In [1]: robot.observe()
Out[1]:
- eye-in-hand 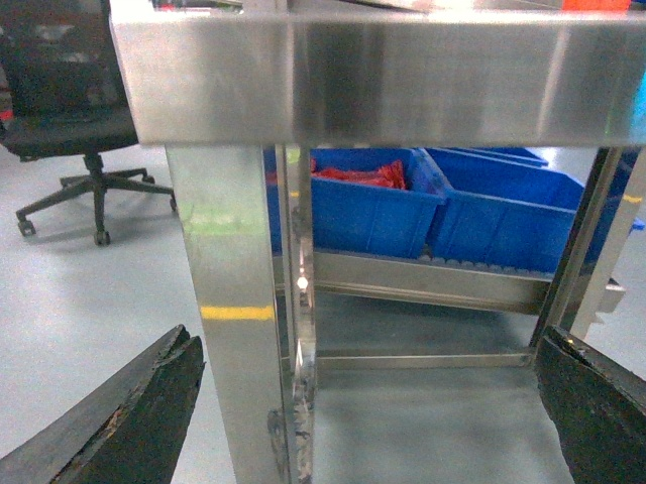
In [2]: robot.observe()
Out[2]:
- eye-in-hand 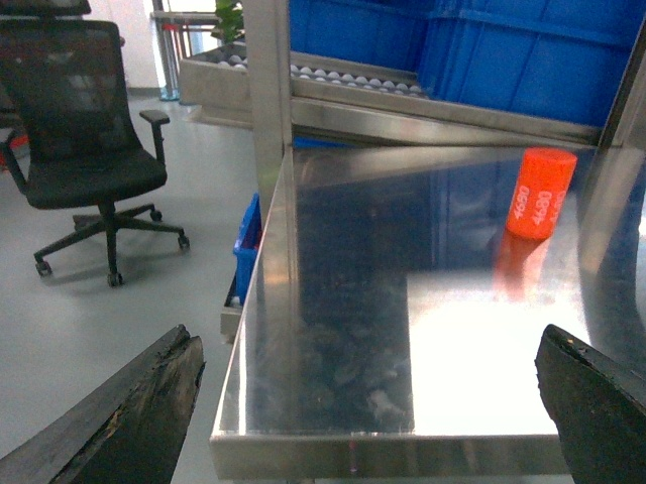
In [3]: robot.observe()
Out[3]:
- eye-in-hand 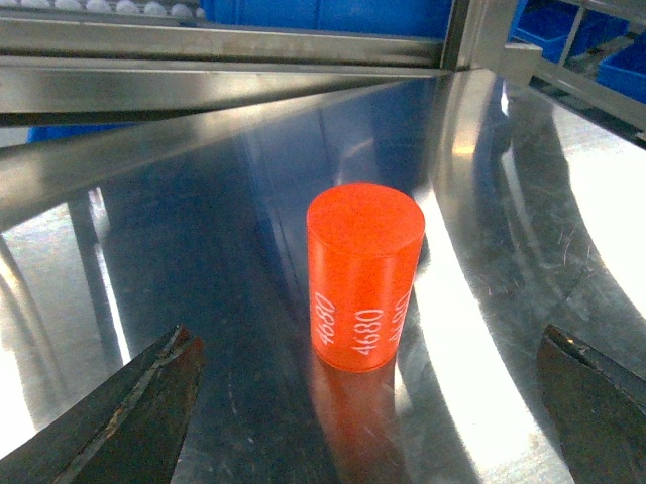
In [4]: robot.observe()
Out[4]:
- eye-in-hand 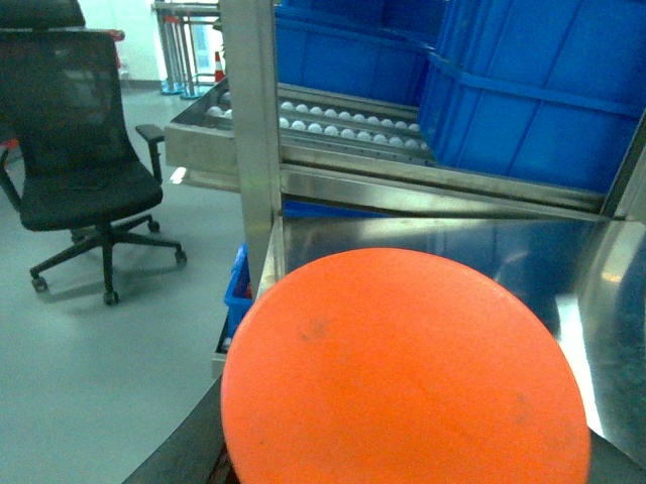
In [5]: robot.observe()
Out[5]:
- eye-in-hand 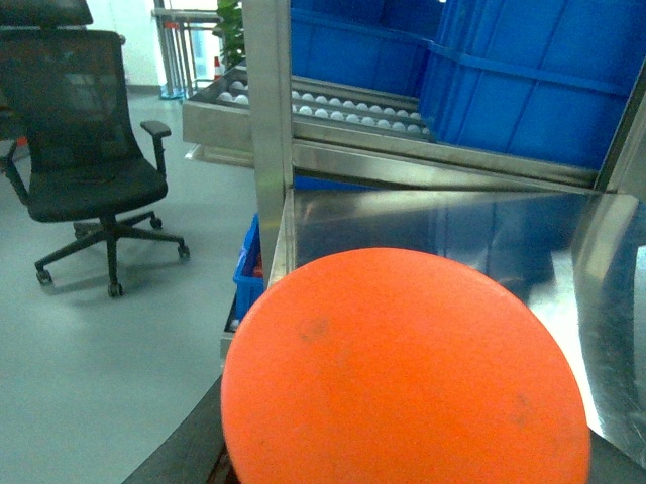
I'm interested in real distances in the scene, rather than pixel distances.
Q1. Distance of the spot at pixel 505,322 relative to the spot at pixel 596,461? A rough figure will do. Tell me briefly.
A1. Approximately 1 inch.

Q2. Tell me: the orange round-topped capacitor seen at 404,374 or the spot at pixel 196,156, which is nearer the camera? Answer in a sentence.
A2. The orange round-topped capacitor seen at 404,374 is nearer the lens.

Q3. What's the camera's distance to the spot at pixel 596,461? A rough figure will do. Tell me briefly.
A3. 3 inches from the camera.

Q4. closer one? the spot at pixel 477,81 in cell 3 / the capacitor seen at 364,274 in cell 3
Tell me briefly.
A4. Looks like the capacitor seen at 364,274 in cell 3.

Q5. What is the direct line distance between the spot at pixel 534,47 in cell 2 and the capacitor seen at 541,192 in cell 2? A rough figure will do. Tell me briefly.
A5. It comes to 18 inches.

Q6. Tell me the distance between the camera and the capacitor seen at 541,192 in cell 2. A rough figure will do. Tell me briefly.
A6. 15 inches.

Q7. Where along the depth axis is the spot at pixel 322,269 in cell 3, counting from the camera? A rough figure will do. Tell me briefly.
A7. I'd estimate 6 inches.

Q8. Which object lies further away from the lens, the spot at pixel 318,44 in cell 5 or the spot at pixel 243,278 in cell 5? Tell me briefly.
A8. Looks like the spot at pixel 318,44 in cell 5.

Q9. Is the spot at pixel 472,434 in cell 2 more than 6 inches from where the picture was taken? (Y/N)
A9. Y

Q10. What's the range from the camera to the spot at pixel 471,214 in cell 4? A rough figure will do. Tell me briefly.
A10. Around 27 inches.

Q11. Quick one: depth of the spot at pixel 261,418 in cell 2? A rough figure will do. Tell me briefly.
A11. Roughly 9 inches.

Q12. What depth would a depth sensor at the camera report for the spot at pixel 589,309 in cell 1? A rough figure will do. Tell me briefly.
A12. It's roughly 32 inches from the lens.

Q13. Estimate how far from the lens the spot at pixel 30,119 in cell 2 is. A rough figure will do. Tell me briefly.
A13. Maybe 66 inches.

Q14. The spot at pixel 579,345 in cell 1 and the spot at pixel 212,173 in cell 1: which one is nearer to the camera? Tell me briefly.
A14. Looks like the spot at pixel 579,345 in cell 1.

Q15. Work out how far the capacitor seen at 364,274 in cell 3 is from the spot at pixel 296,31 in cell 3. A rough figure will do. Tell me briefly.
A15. About 16 inches, straight-line.

